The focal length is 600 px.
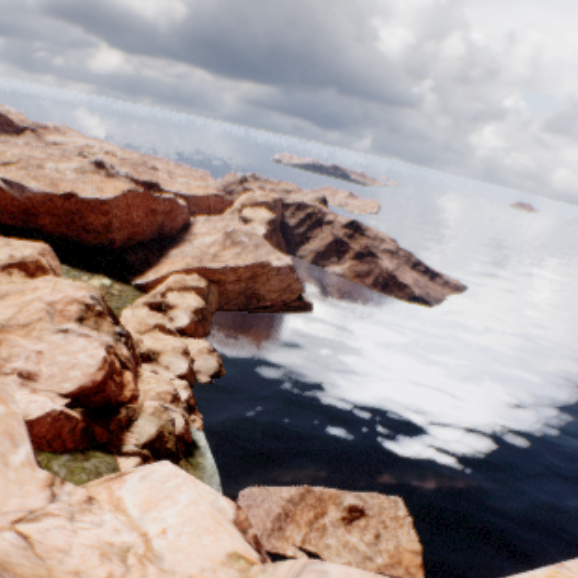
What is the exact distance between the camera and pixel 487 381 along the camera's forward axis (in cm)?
8221

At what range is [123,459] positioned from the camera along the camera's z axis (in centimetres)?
4005

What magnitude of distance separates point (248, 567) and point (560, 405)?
256 feet

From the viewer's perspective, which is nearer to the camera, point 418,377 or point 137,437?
point 137,437

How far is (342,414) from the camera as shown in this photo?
61.8m

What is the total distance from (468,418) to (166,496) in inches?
2389

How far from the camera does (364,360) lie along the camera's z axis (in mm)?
78346

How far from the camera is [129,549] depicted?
1137cm

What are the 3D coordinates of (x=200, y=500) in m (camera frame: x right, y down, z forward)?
(-2.20, 5.35, 14.12)

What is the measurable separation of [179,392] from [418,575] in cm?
2551

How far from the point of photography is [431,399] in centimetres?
7165

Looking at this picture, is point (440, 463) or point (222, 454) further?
point (440, 463)

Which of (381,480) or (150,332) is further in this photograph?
(150,332)

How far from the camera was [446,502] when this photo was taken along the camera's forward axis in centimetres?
5088

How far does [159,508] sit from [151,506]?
0.21 meters

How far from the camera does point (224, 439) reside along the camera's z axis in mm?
51230

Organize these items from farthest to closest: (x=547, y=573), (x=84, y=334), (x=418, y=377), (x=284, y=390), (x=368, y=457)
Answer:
(x=418, y=377) > (x=284, y=390) > (x=368, y=457) > (x=84, y=334) > (x=547, y=573)

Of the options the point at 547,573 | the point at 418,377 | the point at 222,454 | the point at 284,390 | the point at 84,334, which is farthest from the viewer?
the point at 418,377

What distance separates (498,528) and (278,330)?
39.5 meters

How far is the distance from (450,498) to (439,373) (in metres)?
30.1

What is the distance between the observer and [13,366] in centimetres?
4141

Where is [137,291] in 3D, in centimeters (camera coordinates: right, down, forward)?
(-1978, 81, 7687)

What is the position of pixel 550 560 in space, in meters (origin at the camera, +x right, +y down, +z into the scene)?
(20.64, 21.68, 46.73)
